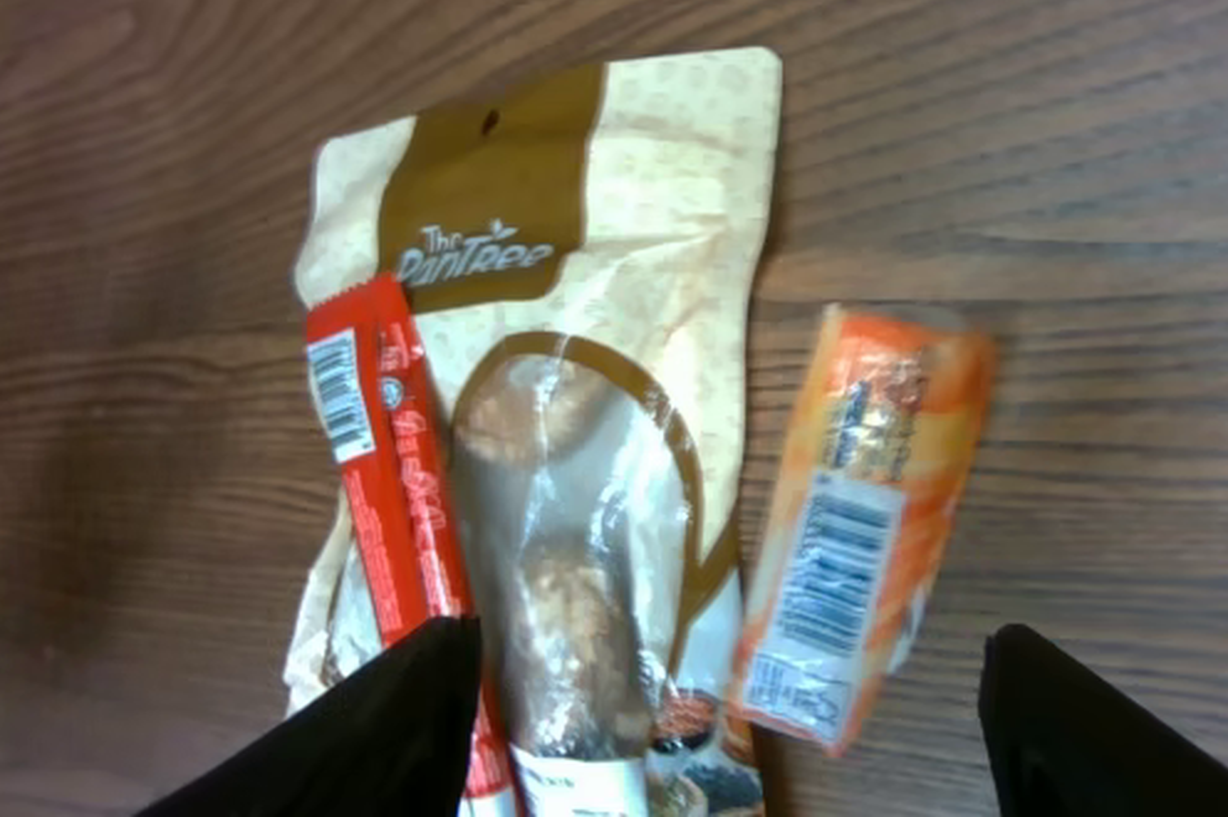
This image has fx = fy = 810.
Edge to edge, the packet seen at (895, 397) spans 3.2cm.
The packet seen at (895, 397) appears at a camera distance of 12.7cm.
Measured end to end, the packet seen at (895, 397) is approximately 7.4cm.
